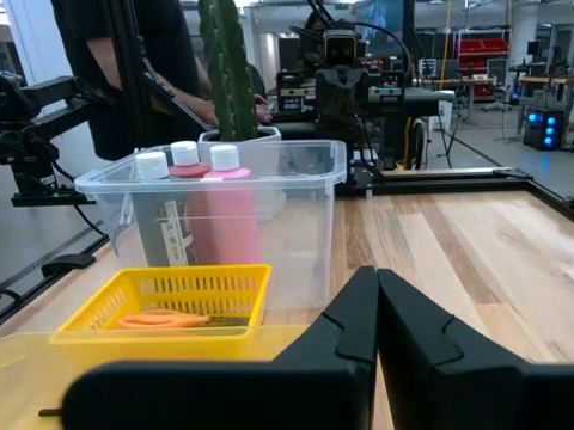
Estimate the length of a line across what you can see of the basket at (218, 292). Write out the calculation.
Actual size ≈ 15.5 cm
Opposite edges: (74, 315), (261, 311)
Size in the image = √((261 - 74)² + (315 - 311)²) = 187 px
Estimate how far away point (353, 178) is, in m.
0.76
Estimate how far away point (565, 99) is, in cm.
422.4
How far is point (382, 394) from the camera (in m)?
0.31
